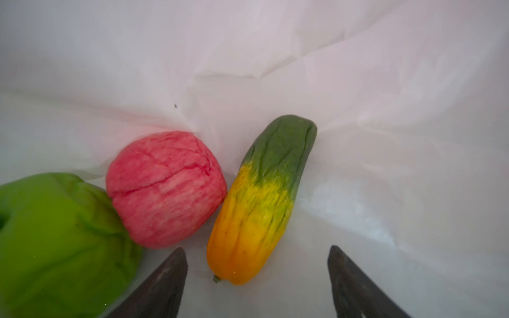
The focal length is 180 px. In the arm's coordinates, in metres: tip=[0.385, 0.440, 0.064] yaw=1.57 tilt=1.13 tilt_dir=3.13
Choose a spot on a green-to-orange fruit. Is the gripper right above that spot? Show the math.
Green-to-orange fruit: at (256, 210)
Going straight down, the gripper lands at: (253, 260)
Error right in the image ≈ 0.002 m
Error up in the image ≈ 0.024 m
Image right, in the arm's axes = (cos(yaw), sin(yaw)) = (cos(1.57), sin(1.57)) = (0.001, 1.000)
Image up, in the arm's axes = (-sin(yaw), cos(yaw)) = (-1.000, 0.001)
Move = error right * image right + error up * image up = 0.002 * (0.001, 1.000) + 0.024 * (-1.000, 0.001) = (-0.024, 0.002) m
Goal = tip + move = (0.385, 0.440) + (-0.024, 0.002) = (0.361, 0.442) m
Distance to move = sqrt((-0.024)^2 + 0.002^2) = 0.024 m
Lined up (within 0.02 m)? 0.024 >= 0.02, so no
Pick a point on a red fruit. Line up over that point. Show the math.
Red fruit: at (165, 190)
Going straight down, the gripper lands at: (253, 260)
Error right in the image ≈ -0.053 m
Error up in the image ≈ 0.032 m
Image right, in the arm's axes = (cos(yaw), sin(yaw)) = (cos(1.57), sin(1.57)) = (0.001, 1.000)
Image up, in the arm's axes = (-sin(yaw), cos(yaw)) = (-1.000, 0.001)
Move = error right * image right + error up * image up = -0.053 * (0.001, 1.000) + 0.032 * (-1.000, 0.001) = (-0.032, -0.053) m
Goal = tip + move = (0.385, 0.440) + (-0.032, -0.053) = (0.353, 0.387) m
Distance to move = sqrt((-0.032)^2 + (-0.053)^2) = 0.062 m
Lined up before the move (within 0.02 m)? 0.062 >= 0.02, so no
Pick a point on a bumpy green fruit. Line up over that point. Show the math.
Bumpy green fruit: at (55, 241)
Going straight down, the gripper lands at: (253, 260)
Error right in the image ≈ -0.093 m
Error up in the image ≈ 0.004 m
Image right, in the arm's axes = (cos(yaw), sin(yaw)) = (cos(1.57), sin(1.57)) = (0.001, 1.000)
Image up, in the arm's axes = (-sin(yaw), cos(yaw)) = (-1.000, 0.001)
Move = error right * image right + error up * image up = -0.093 * (0.001, 1.000) + 0.004 * (-1.000, 0.001) = (-0.004, -0.093) m
Goal = tip + move = (0.385, 0.440) + (-0.004, -0.093) = (0.381, 0.347) m
Distance to move = sqrt((-0.004)^2 + (-0.093)^2) = 0.093 m
Lined up before the move (within 0.02 m)? 0.093 >= 0.02, so no
